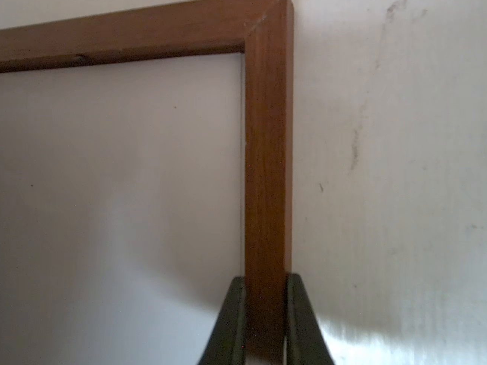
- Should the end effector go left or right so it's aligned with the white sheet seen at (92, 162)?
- The white sheet seen at (92, 162)? left.
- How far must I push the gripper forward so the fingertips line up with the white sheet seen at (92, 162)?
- 4.6 centimeters or so.
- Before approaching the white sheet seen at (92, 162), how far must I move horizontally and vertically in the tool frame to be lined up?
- You'd move 8.2 centimeters left and 2.7 centimeters up.
